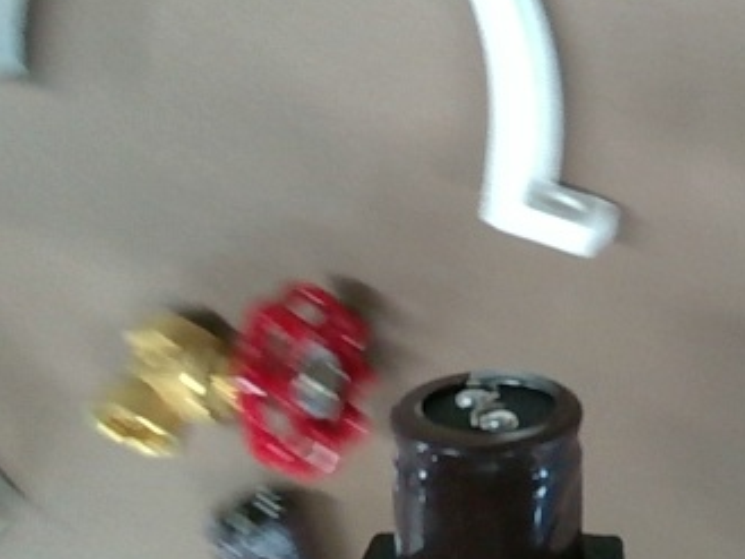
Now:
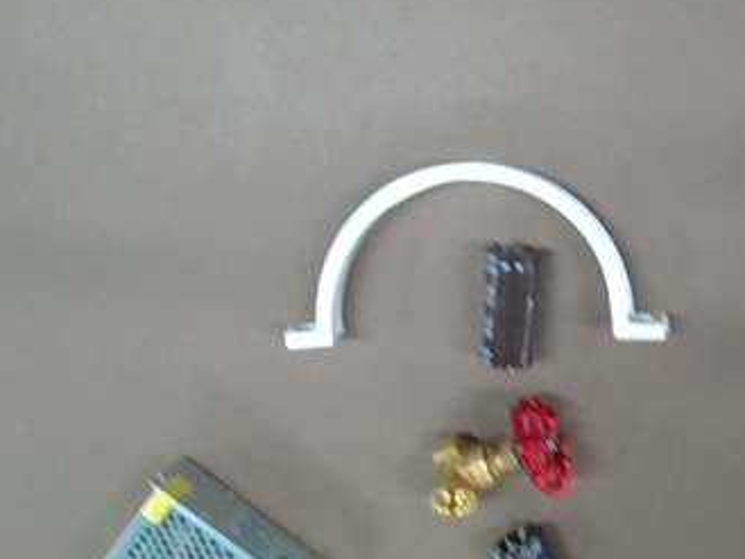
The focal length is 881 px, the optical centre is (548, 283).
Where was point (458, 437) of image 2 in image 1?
[187, 318]
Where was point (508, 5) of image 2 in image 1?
out of view
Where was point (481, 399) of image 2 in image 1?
[246, 258]
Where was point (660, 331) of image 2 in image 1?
[584, 238]
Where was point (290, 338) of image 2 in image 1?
out of view
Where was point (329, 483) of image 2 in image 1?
out of view
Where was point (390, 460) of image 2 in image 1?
[82, 315]
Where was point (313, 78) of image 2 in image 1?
out of view
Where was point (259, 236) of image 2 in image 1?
out of view
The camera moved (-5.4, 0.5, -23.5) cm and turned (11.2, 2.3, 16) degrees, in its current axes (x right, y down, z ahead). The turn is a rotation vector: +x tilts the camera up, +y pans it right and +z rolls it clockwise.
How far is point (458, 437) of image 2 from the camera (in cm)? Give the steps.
Match in image 1: (187, 318)
Lens distortion: small
Corrected for the turn = (187, 318) rotated by (-11.2, -2.3, -16) degrees = (180, 605)
Parallax in x = 180 - 458 = -278 px
Pixels from centre = 180 - 548 = -368 px
Depth = (focal length * move right - pixels from centre * move ahead) / parallax = (881 * (-5.4) - (-368) * (-23.5)) / (-278) = (-4757.4 - 8648) / (-278) = -13405.4 / (-278) = 48.2 cm
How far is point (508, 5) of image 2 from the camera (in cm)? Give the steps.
Match in image 1: out of view, so can't triangulate
Depth by eye ~ 44.3 cm
